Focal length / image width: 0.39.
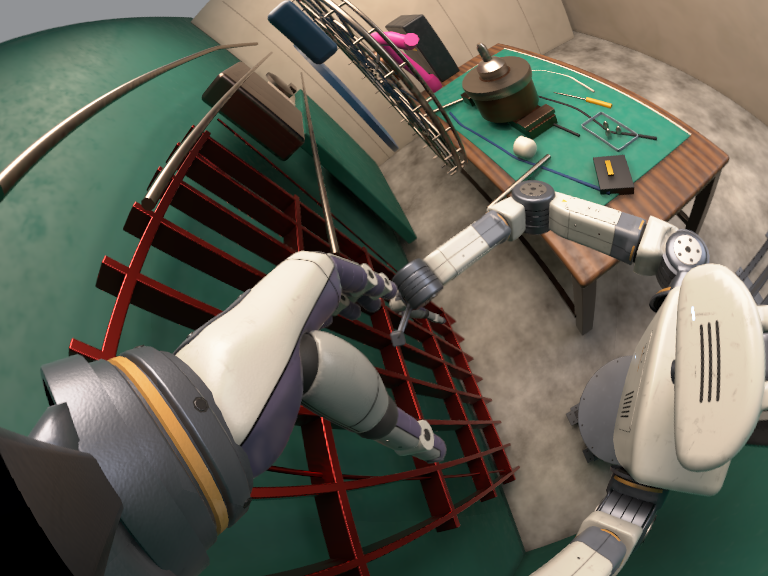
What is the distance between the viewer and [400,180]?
2677mm

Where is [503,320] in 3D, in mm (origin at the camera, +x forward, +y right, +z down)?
(1598, 682, 185)

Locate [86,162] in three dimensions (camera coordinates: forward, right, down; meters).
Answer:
(0.382, -0.667, -0.281)

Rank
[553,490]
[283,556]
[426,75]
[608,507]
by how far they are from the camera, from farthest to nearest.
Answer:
[426,75]
[553,490]
[283,556]
[608,507]

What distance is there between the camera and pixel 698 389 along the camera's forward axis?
0.129 m

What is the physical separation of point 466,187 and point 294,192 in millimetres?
1430

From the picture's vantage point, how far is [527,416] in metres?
1.301

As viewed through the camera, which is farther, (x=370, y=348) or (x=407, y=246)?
(x=407, y=246)

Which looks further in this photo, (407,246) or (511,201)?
(407,246)

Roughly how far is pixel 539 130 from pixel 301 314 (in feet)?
4.381

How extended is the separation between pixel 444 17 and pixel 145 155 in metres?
2.721

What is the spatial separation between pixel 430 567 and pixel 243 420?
87.4 centimetres

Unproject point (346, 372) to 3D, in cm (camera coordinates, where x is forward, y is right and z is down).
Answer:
(9.9, -1.3, 2.9)

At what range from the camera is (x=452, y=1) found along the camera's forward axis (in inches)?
68.13

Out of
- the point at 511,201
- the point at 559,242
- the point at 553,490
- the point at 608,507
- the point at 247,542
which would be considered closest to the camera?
the point at 608,507

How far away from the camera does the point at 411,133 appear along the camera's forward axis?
277.3 centimetres

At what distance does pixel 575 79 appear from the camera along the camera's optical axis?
1011 mm

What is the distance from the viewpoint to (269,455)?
7.1 centimetres

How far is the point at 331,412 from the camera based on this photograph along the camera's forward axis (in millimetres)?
100

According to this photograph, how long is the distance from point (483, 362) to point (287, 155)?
1.411 metres

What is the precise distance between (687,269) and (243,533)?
0.828 meters

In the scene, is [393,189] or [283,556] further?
[393,189]

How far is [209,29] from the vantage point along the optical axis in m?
1.454
